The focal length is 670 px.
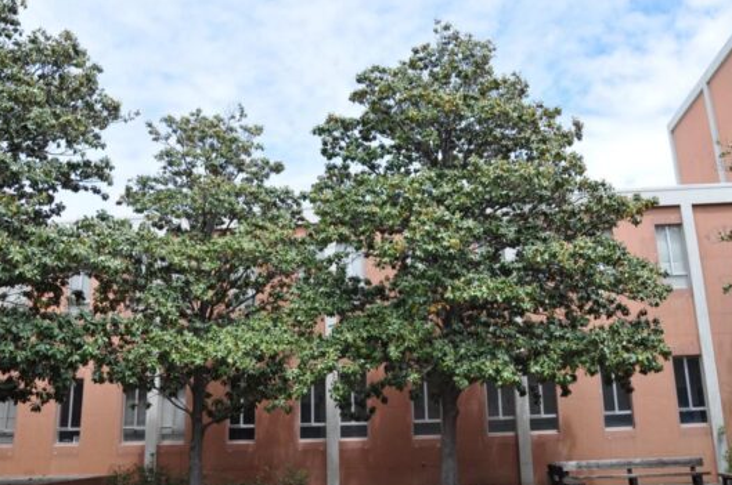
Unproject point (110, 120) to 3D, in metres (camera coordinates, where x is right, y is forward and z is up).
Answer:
(-5.08, 13.52, 2.42)

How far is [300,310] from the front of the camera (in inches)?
531

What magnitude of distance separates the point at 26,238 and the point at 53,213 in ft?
5.19

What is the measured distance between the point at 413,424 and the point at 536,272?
6489 millimetres

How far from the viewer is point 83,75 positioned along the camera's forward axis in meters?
13.0

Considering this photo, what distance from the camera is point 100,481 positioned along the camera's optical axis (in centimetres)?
1666

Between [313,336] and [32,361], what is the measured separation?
197 inches

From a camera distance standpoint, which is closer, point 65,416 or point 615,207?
point 615,207

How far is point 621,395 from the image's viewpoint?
17.5 meters

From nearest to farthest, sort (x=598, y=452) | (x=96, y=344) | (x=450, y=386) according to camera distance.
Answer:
(x=96, y=344), (x=450, y=386), (x=598, y=452)

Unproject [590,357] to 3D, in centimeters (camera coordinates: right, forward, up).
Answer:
(414, 1232, -212)

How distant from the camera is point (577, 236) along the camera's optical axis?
1358 centimetres

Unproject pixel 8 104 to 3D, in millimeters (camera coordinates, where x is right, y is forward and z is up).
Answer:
(-6019, 11546, 2334)

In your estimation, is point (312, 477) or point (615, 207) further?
point (312, 477)

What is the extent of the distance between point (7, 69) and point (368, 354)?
818 cm

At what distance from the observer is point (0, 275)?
10764mm

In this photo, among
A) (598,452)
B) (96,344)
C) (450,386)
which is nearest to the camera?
(96,344)

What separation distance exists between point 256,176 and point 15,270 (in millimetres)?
6153

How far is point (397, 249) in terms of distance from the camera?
12.2 metres

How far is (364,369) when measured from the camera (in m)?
12.6

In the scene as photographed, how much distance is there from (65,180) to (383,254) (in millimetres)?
6183

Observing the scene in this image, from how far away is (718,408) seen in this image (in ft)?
55.3

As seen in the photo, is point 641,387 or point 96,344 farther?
point 641,387
